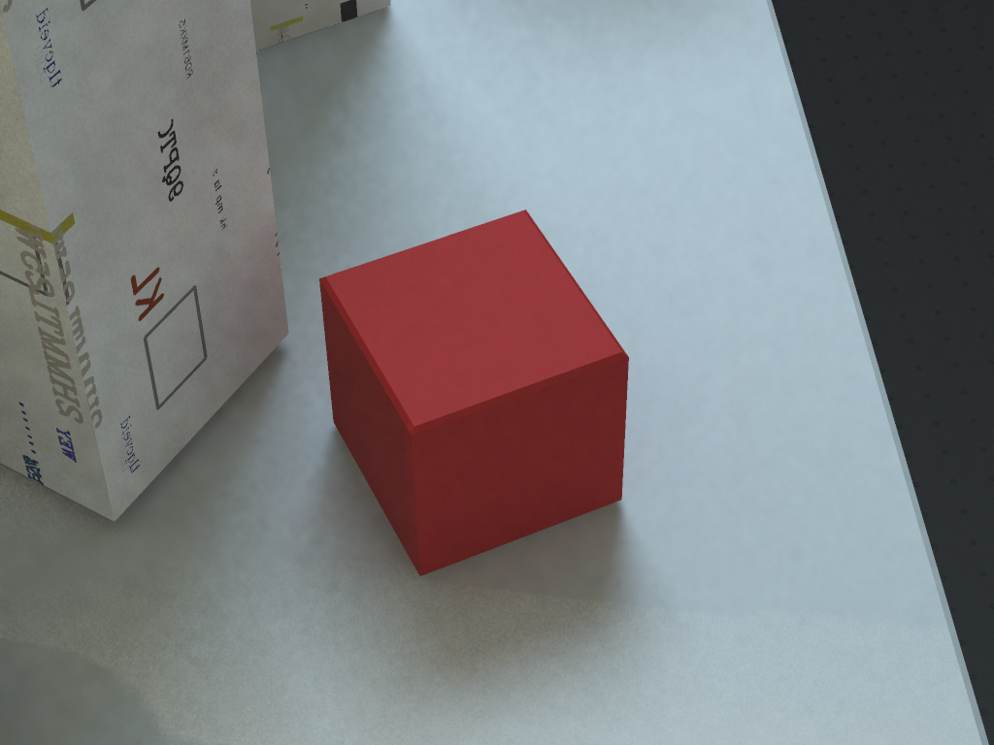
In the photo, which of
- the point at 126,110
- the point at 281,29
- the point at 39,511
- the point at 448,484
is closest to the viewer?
the point at 126,110

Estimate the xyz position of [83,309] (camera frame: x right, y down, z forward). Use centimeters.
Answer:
(-8.0, -1.2, 43.0)

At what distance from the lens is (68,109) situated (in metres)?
0.400

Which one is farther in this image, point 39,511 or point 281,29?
point 281,29

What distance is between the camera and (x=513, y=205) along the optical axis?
0.543 metres

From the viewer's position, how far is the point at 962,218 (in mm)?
1571

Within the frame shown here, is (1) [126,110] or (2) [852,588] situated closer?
(1) [126,110]

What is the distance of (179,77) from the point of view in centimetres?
42.7

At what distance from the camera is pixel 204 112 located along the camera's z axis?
1.444 feet

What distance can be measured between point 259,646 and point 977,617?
0.951 m

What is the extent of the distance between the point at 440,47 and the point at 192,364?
0.145 meters

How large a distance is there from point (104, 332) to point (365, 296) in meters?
0.054

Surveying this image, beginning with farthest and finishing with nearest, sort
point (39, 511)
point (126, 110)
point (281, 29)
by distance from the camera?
point (281, 29)
point (39, 511)
point (126, 110)

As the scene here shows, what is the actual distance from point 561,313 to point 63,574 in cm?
11.9

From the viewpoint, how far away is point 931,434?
1.437 m

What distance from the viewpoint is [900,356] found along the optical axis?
1.483m

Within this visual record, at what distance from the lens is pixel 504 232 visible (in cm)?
46.8

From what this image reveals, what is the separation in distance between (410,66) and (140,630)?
0.608ft

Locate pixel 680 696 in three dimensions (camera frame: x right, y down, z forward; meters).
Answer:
(0.037, 0.065, 0.446)

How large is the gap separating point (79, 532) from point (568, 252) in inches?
5.32

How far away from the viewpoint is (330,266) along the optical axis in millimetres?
529

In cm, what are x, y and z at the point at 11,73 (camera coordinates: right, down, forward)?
(-8.3, -5.1, 38.2)

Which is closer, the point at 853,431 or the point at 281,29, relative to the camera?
the point at 853,431
